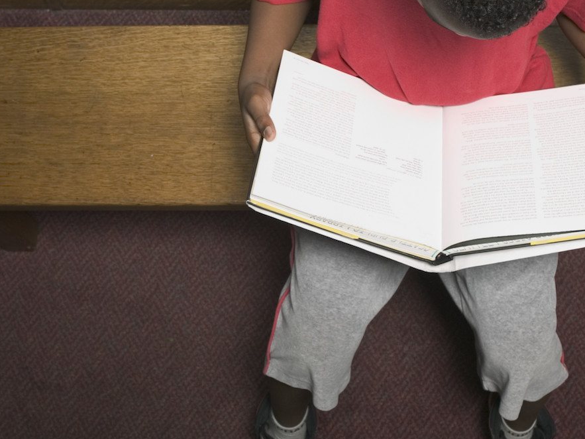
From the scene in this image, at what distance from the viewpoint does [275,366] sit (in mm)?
1273

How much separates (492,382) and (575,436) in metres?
0.42

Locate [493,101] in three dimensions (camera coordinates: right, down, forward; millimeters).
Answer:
(303, -177, 1122)

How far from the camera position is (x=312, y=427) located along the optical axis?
1.51 metres

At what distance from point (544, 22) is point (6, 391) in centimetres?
135

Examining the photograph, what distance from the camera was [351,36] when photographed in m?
1.09

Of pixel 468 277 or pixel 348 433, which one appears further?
pixel 348 433

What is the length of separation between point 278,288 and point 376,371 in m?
0.29

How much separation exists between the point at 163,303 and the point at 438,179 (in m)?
0.85

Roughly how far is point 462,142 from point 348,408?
0.76 metres

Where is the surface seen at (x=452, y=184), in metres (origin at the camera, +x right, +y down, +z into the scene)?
(0.23, -0.05, 1.05)

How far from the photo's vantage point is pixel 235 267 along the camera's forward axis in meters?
1.72

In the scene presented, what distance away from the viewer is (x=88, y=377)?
165 cm

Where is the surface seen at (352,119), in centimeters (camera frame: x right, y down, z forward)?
(9, -15, 107)

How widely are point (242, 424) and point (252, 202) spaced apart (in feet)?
2.61

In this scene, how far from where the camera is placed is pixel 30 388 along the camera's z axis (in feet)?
5.38

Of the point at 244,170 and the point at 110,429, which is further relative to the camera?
the point at 110,429

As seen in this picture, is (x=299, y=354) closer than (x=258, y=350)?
Yes

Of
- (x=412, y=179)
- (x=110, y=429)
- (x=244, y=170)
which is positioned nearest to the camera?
(x=412, y=179)

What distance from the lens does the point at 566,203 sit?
1004mm

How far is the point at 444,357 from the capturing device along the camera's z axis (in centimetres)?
164

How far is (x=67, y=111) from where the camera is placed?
4.55ft

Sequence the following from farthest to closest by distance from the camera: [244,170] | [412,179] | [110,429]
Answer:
[110,429], [244,170], [412,179]
